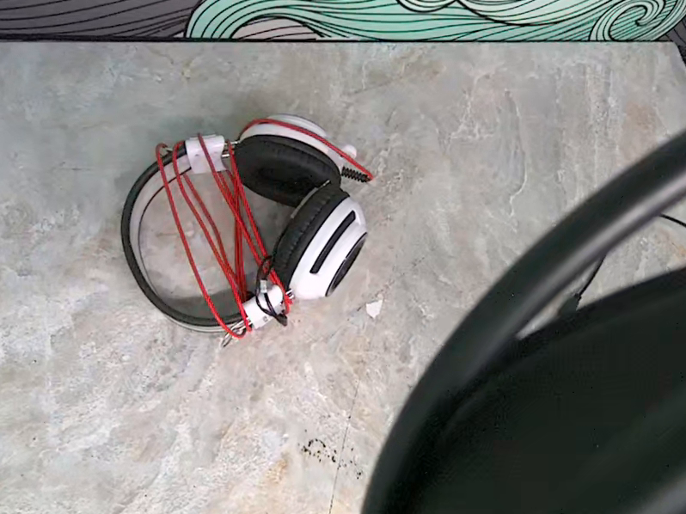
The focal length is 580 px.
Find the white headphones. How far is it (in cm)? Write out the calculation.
Pixel: (283, 159)
Opposite edges: (228, 143), (276, 319)
Apparent size = √((276 - 228)² + (319 - 143)²) = 182 px
True size ≈ 16.0 cm
Depth = focal length · true size / apparent size = 580 · 16.0 / 182 = 51.0 cm
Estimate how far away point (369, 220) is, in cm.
61.3
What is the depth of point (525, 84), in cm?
74.5
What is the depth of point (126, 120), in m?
0.578
